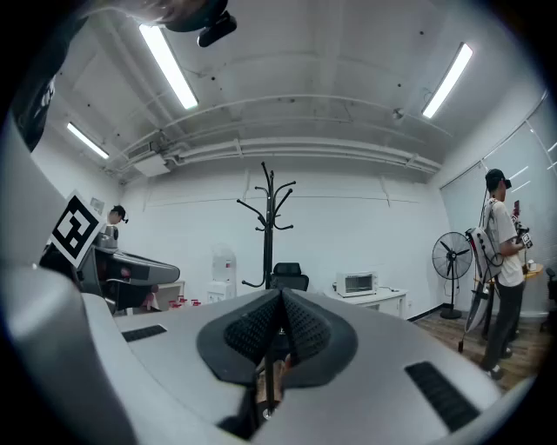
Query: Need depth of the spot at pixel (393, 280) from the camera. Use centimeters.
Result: 170.3 cm
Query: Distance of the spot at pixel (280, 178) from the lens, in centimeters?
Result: 232.8 cm
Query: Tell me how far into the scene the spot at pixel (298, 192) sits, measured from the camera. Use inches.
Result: 87.5 in
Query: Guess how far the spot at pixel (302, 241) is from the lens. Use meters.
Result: 1.983 m
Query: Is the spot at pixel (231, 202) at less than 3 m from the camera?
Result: yes
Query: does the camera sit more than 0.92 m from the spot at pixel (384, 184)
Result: yes
